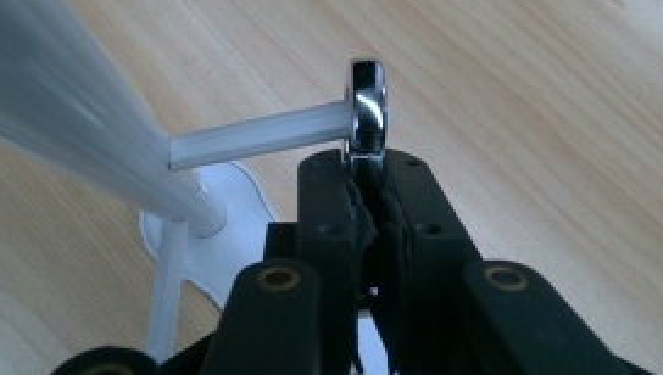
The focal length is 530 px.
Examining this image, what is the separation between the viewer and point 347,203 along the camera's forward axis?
0.09 metres

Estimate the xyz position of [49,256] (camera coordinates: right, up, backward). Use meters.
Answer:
(-0.133, -0.033, -0.246)

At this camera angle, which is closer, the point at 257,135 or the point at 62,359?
the point at 257,135

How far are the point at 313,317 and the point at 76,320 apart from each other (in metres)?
0.22

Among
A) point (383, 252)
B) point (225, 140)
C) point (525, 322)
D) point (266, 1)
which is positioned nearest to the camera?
point (525, 322)

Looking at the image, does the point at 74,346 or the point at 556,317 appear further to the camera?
the point at 74,346

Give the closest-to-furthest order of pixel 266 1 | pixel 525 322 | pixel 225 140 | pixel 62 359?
pixel 525 322, pixel 225 140, pixel 62 359, pixel 266 1

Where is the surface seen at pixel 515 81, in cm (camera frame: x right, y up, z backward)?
(9.6, 5.6, -27.8)

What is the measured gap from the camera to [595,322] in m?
0.26

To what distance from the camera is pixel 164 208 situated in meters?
0.14

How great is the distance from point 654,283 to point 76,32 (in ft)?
0.94

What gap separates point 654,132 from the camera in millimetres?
279

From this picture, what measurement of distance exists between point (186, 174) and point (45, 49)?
83 millimetres

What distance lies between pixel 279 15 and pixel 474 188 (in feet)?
0.44

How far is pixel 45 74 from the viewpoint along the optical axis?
61 mm

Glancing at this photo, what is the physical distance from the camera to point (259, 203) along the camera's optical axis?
0.25 metres

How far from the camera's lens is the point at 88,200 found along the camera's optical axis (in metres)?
0.25

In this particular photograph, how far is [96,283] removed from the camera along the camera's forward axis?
0.25m

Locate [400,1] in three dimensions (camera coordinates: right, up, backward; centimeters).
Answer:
(3.7, 10.0, -28.0)

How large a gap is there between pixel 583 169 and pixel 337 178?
0.21 meters

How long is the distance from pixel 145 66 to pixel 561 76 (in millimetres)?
217

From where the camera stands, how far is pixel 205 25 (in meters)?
0.27

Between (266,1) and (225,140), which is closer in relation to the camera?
(225,140)
